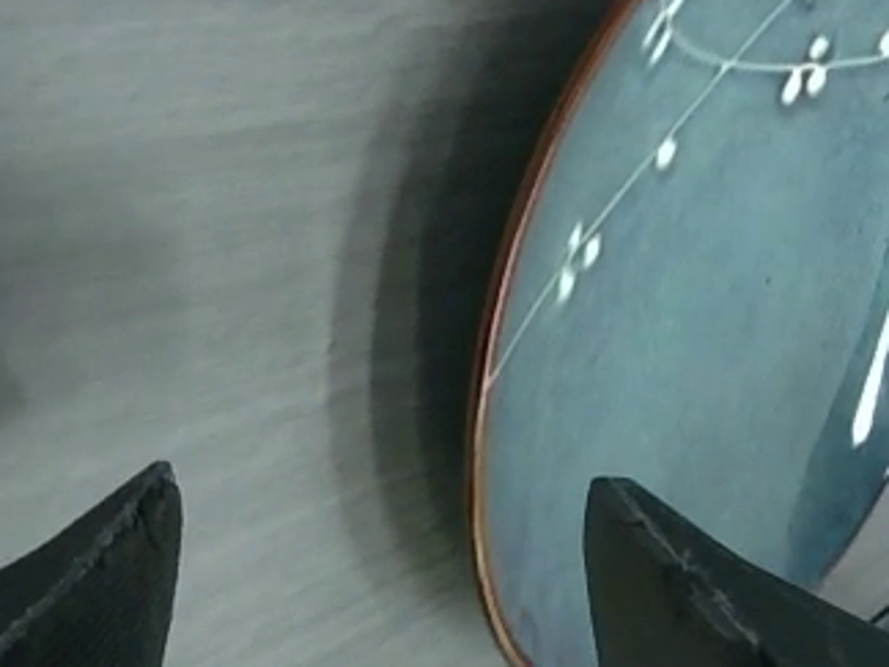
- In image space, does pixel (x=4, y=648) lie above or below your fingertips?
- below
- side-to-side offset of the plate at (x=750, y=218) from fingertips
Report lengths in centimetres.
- 8.9 centimetres to the right
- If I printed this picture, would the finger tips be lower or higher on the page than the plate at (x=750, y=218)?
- lower
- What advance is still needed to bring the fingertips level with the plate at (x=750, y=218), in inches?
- 4.7 inches
